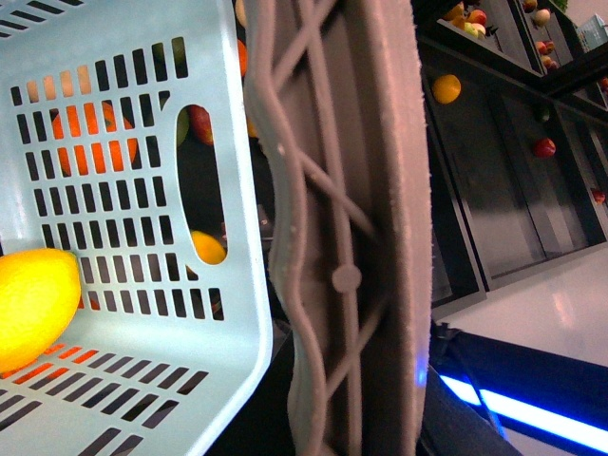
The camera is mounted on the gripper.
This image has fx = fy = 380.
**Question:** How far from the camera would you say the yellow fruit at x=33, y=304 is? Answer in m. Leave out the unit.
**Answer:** 0.246

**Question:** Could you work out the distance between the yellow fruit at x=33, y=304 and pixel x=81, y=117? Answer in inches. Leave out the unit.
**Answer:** 5.1

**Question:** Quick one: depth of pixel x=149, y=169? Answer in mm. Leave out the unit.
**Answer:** 258

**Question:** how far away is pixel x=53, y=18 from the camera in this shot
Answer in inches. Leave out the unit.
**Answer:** 9.7

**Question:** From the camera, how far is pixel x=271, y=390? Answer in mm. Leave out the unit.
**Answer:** 73

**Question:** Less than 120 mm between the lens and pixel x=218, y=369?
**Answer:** no

